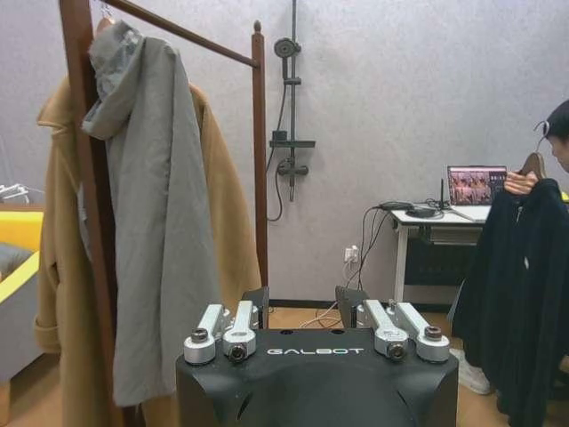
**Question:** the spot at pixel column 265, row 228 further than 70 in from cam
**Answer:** nope

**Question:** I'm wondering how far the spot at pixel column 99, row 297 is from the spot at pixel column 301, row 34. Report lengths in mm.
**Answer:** 1919 mm

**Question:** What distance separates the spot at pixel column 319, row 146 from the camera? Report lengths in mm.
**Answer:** 2225 mm

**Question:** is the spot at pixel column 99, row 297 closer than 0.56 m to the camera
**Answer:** nope

